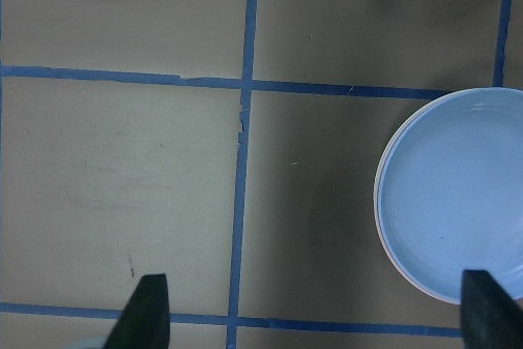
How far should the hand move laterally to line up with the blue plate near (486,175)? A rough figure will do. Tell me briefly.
Probably 8 inches right.

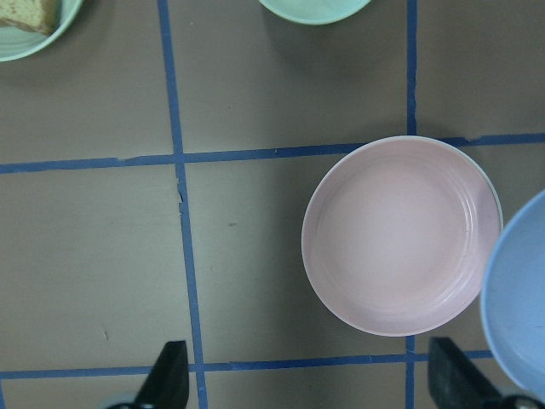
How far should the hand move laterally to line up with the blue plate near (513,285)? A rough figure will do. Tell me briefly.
Probably 9 inches right.

